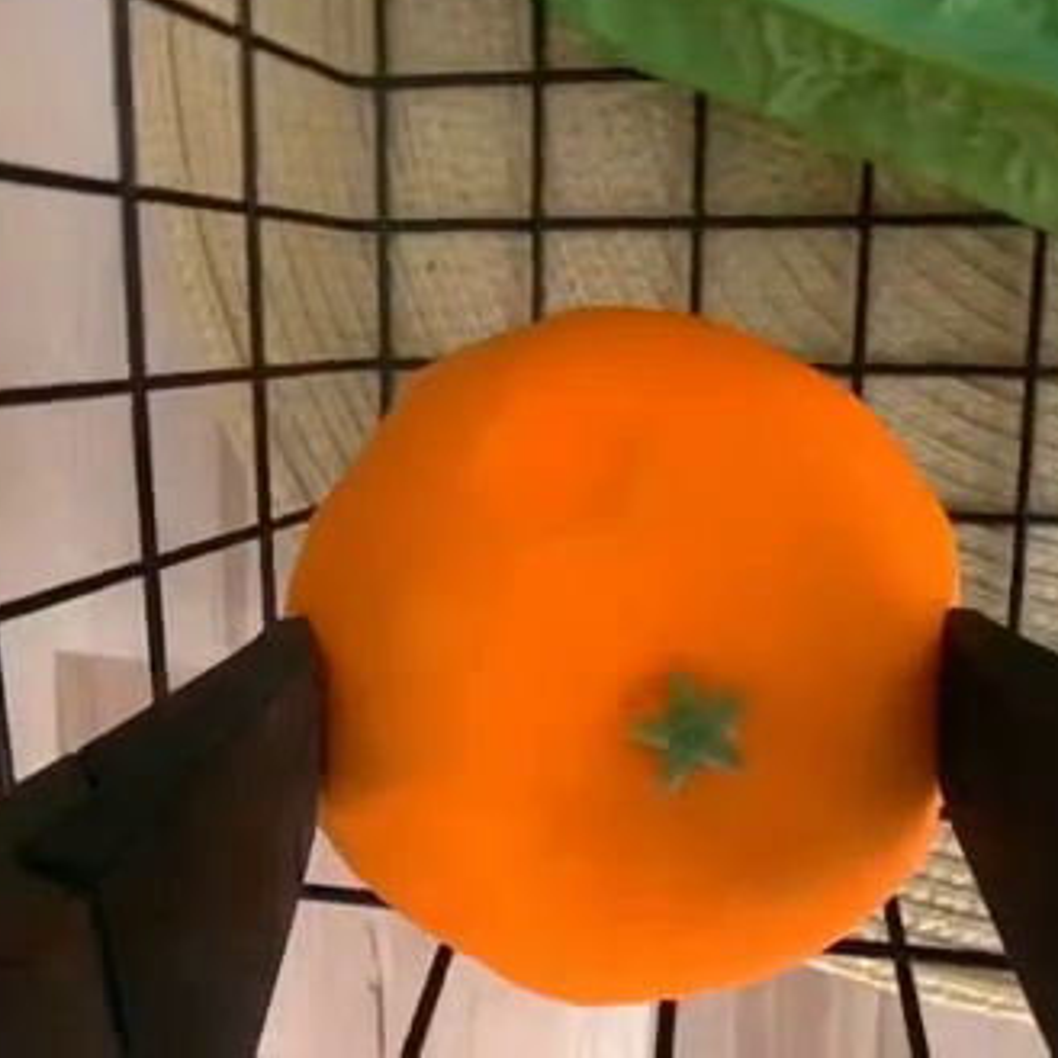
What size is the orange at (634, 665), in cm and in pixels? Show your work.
True size ≈ 6.6 cm
Opposite edges: (583, 314), (683, 992)
Apparent size = √((683 - 583)² + (992 - 314)²) = 685 px
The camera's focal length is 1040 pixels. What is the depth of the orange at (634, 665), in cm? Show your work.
Distance = focal length × true size / apparent size = 1040 × 6.6 / 685 = 10.0 cm
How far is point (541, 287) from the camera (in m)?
0.19
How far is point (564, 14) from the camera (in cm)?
16.8
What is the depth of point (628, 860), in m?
0.09
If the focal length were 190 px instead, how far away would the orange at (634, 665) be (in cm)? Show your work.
Distance = focal length × true size / apparent size = 190 × 6.6 / 685 = 1.8 cm
